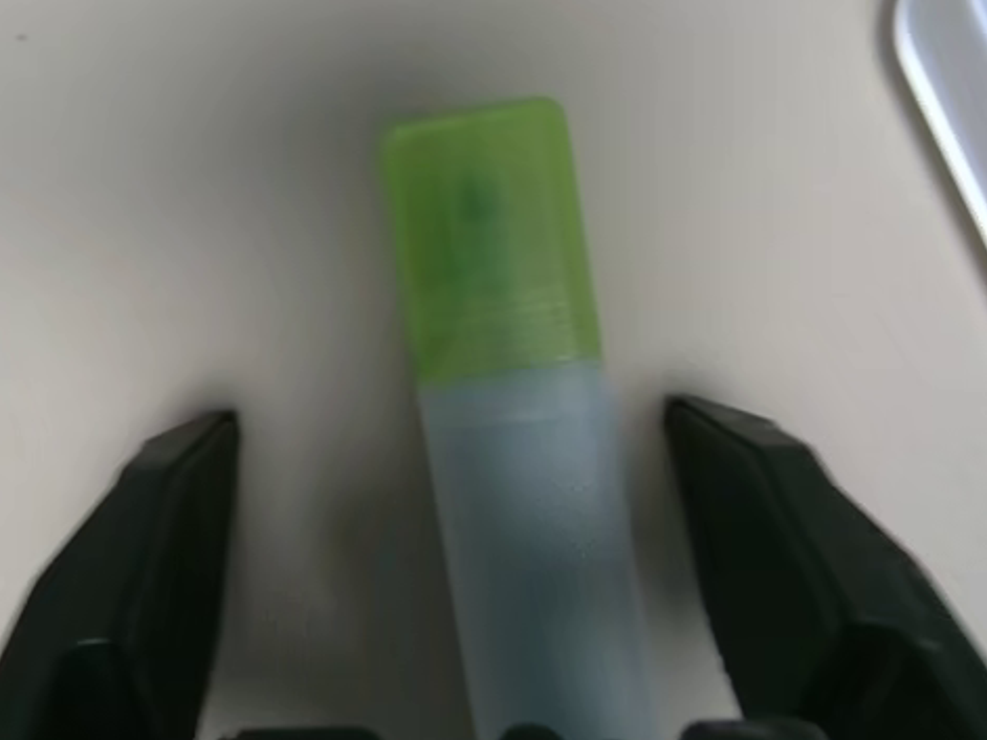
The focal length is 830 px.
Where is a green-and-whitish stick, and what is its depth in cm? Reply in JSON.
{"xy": [512, 319], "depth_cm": 10.9}
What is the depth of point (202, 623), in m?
0.10
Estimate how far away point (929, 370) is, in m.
0.12
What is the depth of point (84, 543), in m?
0.09
